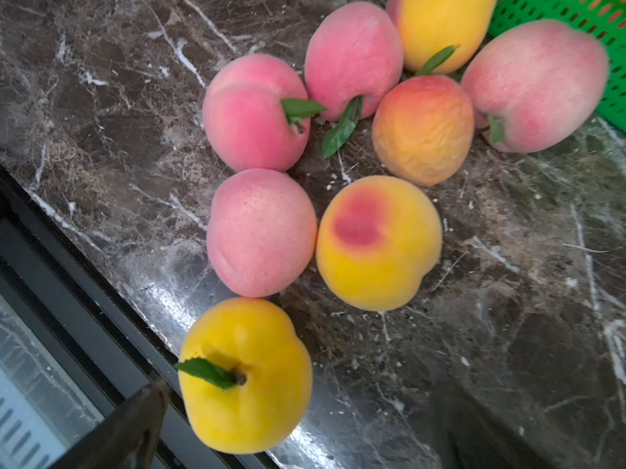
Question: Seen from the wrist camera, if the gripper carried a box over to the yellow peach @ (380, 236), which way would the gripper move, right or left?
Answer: right

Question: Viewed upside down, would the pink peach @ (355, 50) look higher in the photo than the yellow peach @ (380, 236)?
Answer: no

